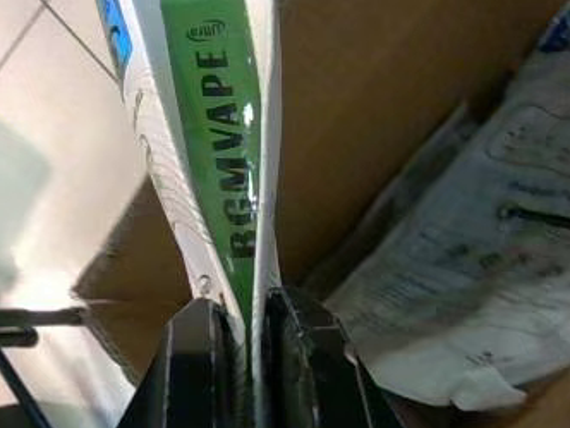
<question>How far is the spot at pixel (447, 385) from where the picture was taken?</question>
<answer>roughly 376 millimetres</answer>
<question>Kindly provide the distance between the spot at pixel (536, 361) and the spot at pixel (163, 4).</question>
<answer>roughly 291 millimetres</answer>
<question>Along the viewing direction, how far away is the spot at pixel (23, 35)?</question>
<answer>roughly 845 millimetres</answer>
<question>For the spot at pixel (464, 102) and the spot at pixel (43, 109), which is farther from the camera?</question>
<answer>the spot at pixel (43, 109)</answer>
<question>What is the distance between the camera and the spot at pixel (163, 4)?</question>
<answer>roughly 129 millimetres</answer>
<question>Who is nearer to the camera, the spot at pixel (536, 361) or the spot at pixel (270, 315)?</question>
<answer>the spot at pixel (270, 315)</answer>
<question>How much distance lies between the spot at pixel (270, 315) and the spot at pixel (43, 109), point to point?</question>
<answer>roughly 790 millimetres</answer>
